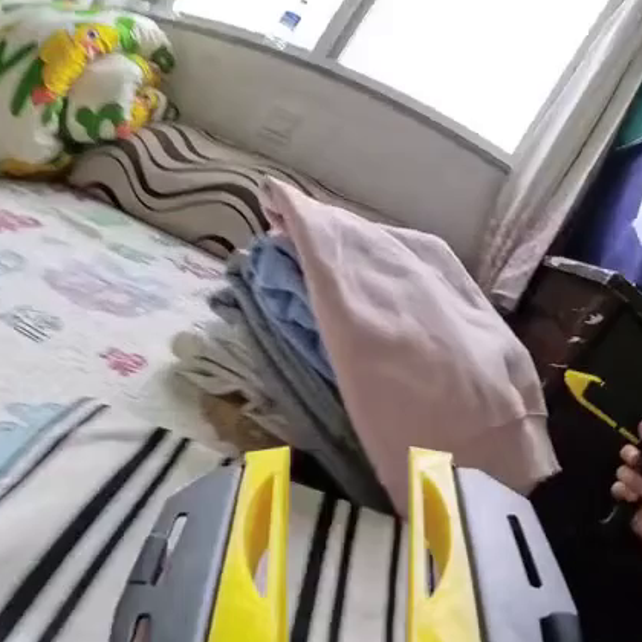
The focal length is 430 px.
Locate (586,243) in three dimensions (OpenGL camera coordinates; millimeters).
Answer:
(598, 209, -886)

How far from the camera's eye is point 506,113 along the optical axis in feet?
4.263

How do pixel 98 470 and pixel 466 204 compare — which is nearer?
pixel 98 470

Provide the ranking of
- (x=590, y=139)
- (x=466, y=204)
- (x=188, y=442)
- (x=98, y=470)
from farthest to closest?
1. (x=466, y=204)
2. (x=590, y=139)
3. (x=188, y=442)
4. (x=98, y=470)

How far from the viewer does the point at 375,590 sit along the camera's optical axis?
0.254 metres

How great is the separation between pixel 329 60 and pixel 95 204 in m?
0.808

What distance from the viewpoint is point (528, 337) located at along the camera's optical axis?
820 mm

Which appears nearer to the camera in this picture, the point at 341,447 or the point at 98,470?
the point at 98,470

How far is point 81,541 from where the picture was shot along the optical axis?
0.201 metres

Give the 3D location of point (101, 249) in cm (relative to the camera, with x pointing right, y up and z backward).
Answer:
(-37.7, 13.9, -70.5)

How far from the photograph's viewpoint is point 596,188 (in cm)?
91.5

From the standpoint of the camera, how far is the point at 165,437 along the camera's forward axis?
0.318 meters

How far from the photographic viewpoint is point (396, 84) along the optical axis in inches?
53.93

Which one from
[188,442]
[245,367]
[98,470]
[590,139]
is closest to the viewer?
[98,470]

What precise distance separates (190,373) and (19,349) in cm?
18.0

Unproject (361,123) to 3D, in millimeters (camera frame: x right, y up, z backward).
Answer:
(110, 588, -1227)

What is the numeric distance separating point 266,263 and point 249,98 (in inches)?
42.46

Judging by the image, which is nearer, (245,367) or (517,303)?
(245,367)

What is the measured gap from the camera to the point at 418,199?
1.220 m

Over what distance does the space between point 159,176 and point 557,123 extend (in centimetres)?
100.6

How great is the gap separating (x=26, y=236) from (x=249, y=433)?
54.1 centimetres

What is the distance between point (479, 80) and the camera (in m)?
1.304

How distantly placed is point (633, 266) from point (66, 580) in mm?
881
